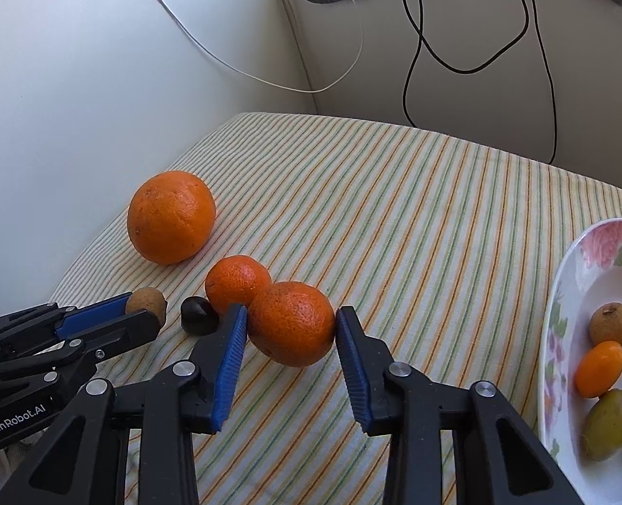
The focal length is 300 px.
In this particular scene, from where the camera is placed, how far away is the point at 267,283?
15.5 cm

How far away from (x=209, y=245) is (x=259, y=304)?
112 mm

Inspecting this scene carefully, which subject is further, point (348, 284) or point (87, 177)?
point (87, 177)

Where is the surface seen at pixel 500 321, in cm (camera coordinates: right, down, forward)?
(9.7, 3.6, 12.5)

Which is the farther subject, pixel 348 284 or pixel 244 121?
pixel 244 121

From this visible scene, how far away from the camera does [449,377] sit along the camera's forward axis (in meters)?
0.117

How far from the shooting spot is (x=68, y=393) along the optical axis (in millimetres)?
76

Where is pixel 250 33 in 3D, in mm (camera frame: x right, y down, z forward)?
(-81, -316, 332)

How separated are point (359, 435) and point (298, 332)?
0.188 feet

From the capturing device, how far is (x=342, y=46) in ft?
1.200

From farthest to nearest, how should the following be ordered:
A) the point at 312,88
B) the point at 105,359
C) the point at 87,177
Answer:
the point at 312,88 > the point at 87,177 > the point at 105,359

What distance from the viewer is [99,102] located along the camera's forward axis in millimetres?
216

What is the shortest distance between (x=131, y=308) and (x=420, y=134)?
0.829ft

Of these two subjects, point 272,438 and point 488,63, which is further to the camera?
point 488,63

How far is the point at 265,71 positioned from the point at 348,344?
1.390 feet

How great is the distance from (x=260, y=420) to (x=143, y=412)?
0.074 m

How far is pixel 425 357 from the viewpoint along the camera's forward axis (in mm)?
126

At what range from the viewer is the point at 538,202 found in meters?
0.158

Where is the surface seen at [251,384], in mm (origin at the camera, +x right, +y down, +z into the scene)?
(-29, 67, 137)

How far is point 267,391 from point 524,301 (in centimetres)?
14.2

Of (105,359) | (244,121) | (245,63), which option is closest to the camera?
(105,359)

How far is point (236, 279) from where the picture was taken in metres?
0.147

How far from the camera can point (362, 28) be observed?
0.325 meters
